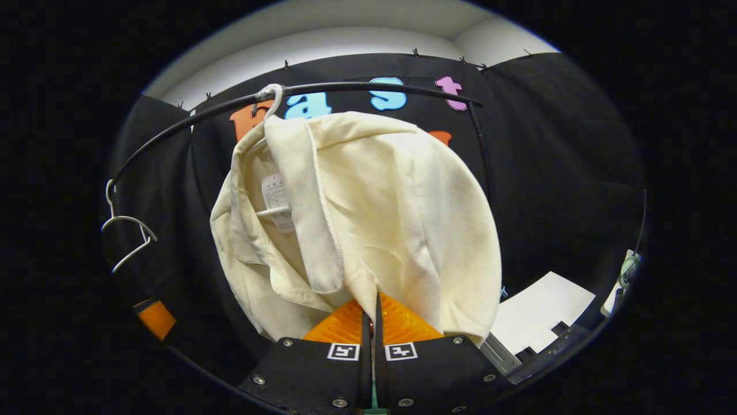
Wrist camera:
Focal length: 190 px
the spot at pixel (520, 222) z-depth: 93.7 centimeters.
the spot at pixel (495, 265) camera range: 11.9 centimeters.
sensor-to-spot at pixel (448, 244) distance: 13.3 centimeters.
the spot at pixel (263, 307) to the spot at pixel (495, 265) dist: 32.4 centimeters.
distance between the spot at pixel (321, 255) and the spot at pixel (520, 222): 133.4 centimeters.
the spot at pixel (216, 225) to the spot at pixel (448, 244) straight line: 31.4 centimeters.
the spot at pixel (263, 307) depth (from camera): 22.3 centimeters.
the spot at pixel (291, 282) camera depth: 20.5 centimeters.
